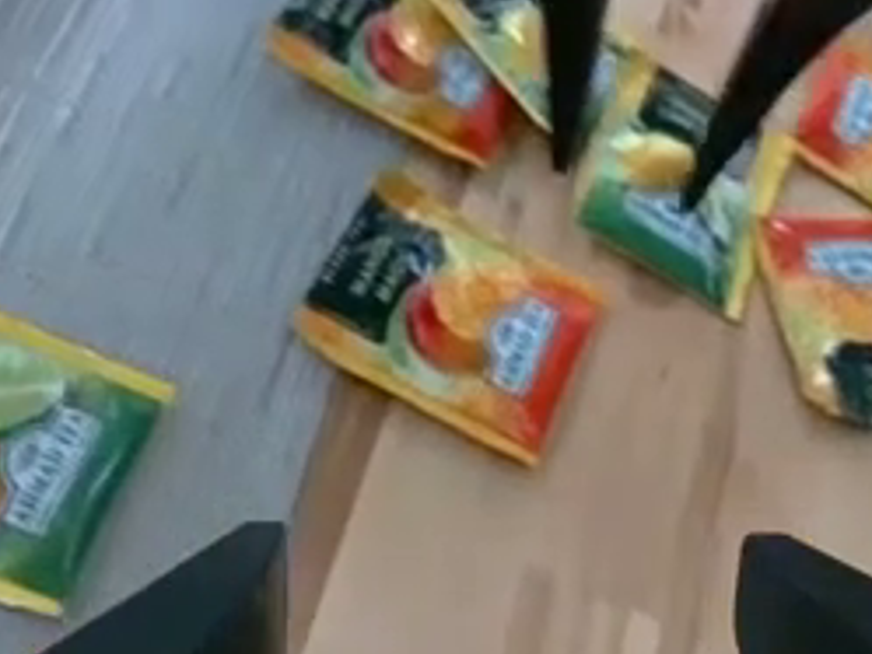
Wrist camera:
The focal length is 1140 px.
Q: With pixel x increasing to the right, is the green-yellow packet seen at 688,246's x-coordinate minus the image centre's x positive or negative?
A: Positive
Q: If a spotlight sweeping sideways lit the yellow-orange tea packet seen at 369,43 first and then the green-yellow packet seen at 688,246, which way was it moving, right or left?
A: Right
